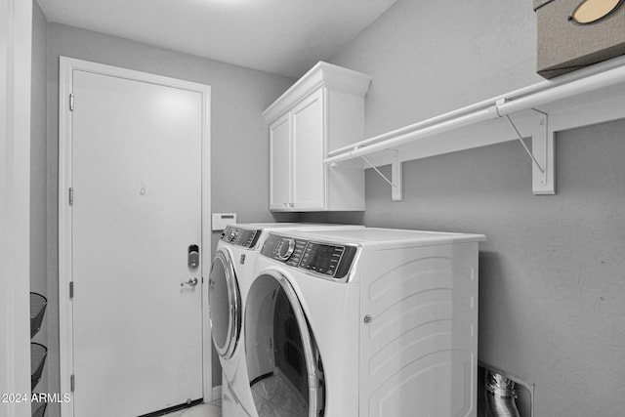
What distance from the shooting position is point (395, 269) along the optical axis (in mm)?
968

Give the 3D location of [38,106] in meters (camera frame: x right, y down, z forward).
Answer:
(-1.56, -0.58, 1.76)

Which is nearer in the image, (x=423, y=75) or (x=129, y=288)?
(x=423, y=75)

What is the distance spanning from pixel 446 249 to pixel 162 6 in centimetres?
202

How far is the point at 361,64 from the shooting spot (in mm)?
2020

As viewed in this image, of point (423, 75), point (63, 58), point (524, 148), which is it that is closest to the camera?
point (524, 148)

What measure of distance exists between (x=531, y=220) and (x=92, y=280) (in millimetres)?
2432

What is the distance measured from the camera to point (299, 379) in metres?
1.06

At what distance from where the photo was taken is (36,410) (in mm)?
1476

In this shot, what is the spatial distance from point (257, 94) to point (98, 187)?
1.38 m

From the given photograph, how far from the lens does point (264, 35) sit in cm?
210

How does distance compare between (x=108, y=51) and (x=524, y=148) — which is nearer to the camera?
(x=524, y=148)

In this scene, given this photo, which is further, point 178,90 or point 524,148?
point 178,90

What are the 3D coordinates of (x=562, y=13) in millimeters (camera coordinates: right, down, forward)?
(598, -468, 742)

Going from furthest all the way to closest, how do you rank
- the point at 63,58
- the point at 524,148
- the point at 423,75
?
1. the point at 63,58
2. the point at 423,75
3. the point at 524,148

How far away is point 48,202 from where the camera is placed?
191 centimetres

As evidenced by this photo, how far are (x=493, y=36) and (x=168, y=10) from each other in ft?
5.78

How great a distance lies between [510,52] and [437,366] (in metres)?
1.20

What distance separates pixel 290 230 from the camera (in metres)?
1.41

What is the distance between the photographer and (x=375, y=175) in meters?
1.91

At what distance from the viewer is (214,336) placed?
1888 mm

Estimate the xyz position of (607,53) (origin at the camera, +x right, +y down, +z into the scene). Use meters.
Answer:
(0.67, -0.35, 0.70)

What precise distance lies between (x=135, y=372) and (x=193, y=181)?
1.39m
